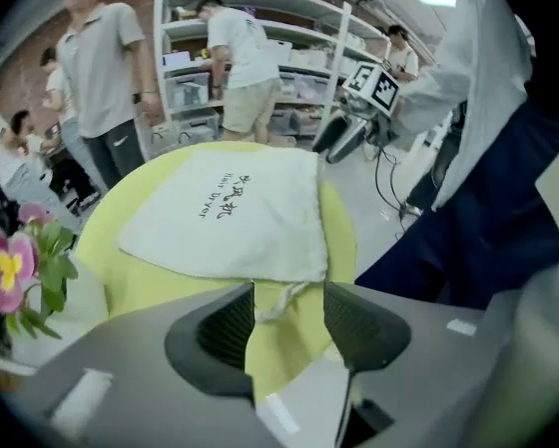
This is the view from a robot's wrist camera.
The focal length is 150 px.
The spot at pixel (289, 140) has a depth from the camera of 64.5 in.
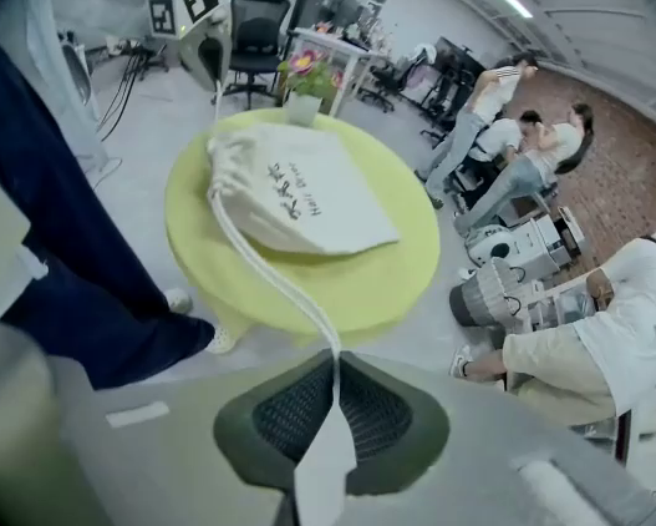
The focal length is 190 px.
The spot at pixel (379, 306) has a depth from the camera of 9.3 in.
